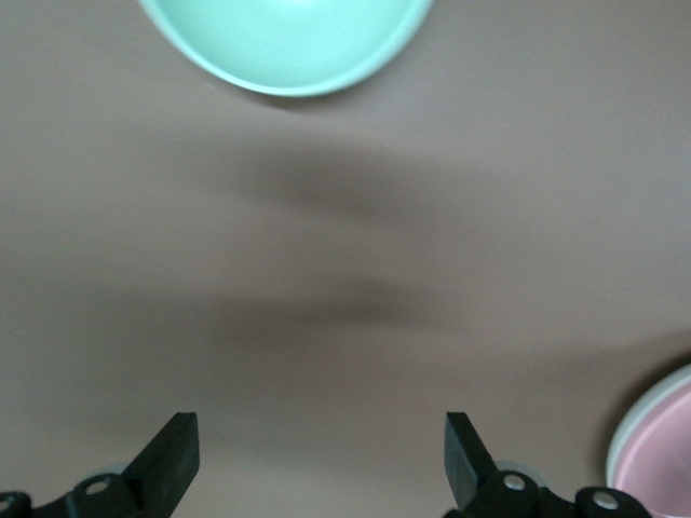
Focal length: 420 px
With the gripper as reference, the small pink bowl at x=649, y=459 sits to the right.
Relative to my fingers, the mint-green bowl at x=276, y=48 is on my left.
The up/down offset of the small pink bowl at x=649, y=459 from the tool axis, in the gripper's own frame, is 4 inches down.
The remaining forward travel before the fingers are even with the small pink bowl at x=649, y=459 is 6 inches.
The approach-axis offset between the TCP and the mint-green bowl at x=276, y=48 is 3 inches.
